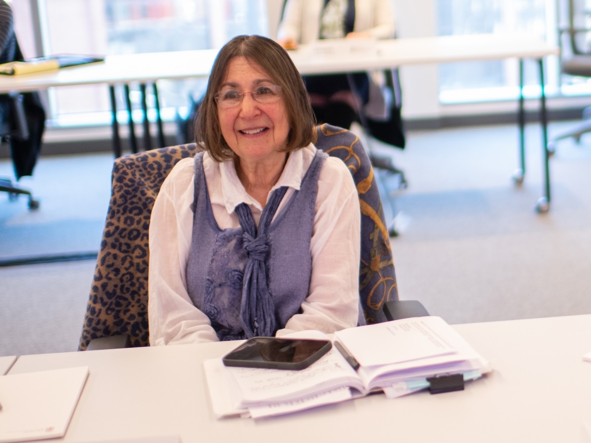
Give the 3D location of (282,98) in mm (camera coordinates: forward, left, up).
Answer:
(1439, 26, 252)

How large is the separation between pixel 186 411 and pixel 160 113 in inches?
97.7

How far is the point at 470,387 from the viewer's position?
1.01 metres

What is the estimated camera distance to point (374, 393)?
1.00 m

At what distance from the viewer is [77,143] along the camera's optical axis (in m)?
5.35

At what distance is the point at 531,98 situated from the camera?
5.57 metres

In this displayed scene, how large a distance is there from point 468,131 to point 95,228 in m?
3.10

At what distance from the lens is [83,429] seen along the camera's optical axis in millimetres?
948

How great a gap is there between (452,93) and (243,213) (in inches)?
184

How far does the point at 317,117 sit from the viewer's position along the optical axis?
3.88 metres

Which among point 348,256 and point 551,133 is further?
point 551,133

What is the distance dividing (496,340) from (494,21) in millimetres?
4889

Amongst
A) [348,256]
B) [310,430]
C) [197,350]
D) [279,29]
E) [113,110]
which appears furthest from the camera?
[279,29]

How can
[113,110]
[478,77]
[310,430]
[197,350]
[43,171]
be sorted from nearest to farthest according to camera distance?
[310,430]
[197,350]
[113,110]
[43,171]
[478,77]

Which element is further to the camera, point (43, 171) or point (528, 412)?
point (43, 171)

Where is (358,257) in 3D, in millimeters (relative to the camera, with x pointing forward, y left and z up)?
(1430, -128, -74)

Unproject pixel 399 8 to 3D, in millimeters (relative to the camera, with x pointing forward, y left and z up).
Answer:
(5243, -774, 1587)

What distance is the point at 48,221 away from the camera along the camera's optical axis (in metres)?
3.77

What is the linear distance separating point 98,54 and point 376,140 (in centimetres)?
255

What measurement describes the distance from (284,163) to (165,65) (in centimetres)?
196

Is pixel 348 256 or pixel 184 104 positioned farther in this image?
pixel 184 104

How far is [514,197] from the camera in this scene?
381 cm

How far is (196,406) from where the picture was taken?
0.99m
